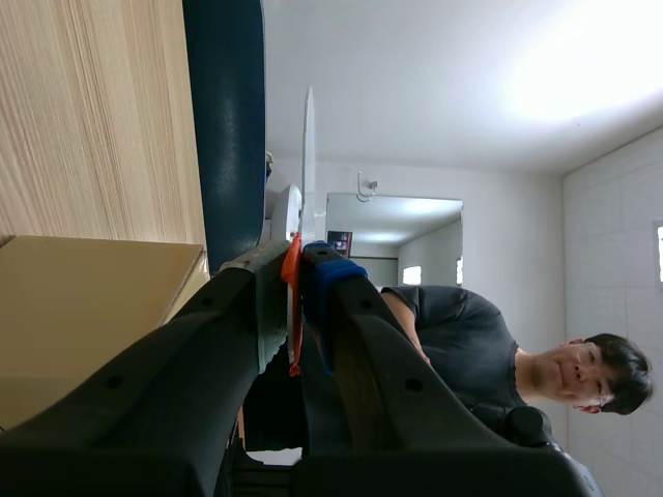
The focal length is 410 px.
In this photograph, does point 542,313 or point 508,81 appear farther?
point 542,313

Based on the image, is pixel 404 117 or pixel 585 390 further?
pixel 404 117

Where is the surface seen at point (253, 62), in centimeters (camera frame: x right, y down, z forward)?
(-11.3, -24.5, 53.8)

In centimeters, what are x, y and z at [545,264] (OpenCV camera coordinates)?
(132.8, 11.9, 258.0)

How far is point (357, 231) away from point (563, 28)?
197.1 cm

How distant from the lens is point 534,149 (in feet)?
7.59

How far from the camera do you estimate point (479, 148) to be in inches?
92.93

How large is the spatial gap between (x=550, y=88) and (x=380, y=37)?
795 millimetres

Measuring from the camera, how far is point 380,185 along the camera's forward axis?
2.66 meters

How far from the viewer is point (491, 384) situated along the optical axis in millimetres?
1010

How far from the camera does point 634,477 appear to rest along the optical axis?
1.98m

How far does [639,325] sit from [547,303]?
1.897 feet

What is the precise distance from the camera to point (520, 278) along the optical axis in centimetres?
257.3

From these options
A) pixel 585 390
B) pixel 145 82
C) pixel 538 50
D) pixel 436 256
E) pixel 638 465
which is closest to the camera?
pixel 145 82

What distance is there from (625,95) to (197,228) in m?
1.98

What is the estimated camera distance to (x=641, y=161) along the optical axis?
6.747ft

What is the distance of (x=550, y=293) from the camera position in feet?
8.39

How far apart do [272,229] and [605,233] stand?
1.88 m

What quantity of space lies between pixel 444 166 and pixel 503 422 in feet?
6.39

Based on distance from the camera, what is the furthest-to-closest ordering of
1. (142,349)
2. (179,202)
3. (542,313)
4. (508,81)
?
(542,313) > (508,81) > (179,202) > (142,349)

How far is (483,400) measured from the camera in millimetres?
1002

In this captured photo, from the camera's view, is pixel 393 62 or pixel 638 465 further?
pixel 638 465

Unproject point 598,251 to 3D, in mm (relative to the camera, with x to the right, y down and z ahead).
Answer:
(1497, 29, 2308)
